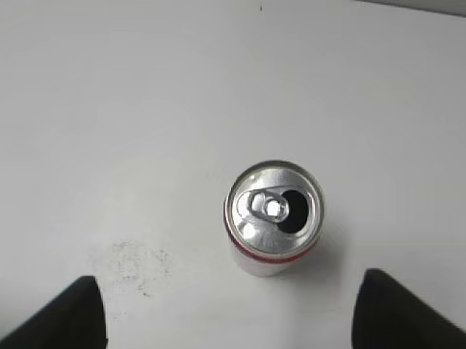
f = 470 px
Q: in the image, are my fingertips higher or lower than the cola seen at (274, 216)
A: lower
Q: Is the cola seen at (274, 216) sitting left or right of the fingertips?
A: right
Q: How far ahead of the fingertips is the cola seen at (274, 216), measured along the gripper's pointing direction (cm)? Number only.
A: 12.5
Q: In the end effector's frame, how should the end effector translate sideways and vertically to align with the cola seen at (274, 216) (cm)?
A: right by 2.5, down by 3.1
